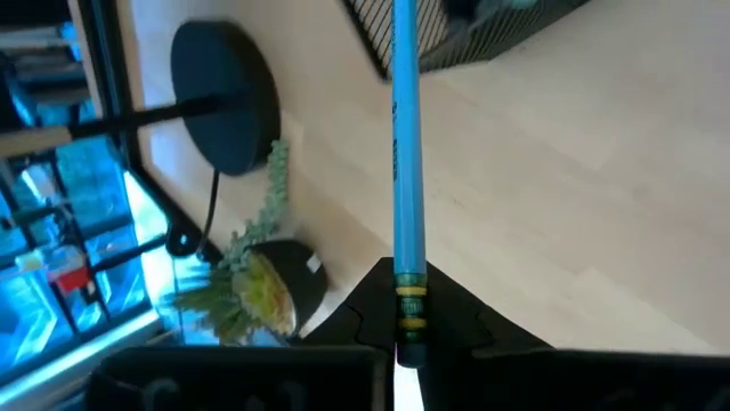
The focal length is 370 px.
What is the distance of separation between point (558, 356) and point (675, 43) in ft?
0.599

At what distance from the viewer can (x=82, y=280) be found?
209.7cm

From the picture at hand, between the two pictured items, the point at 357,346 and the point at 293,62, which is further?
the point at 293,62

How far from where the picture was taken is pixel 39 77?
169.8 cm

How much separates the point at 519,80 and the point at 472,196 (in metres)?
0.078

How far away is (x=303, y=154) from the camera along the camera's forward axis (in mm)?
342

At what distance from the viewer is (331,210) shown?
1.137 feet

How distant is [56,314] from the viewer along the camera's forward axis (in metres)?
3.498

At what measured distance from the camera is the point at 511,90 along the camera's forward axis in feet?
0.669

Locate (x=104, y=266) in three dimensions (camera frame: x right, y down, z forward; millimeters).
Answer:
(-1855, 404, 2568)

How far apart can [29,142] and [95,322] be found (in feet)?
15.011

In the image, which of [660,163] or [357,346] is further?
[660,163]

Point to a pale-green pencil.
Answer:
(404, 171)

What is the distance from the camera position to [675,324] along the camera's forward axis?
193 millimetres

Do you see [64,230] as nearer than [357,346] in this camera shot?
No

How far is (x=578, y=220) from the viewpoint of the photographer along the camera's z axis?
8.12 inches

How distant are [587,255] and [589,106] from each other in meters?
0.083

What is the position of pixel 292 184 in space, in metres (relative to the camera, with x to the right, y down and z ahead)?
(-0.076, -0.025, 0.372)
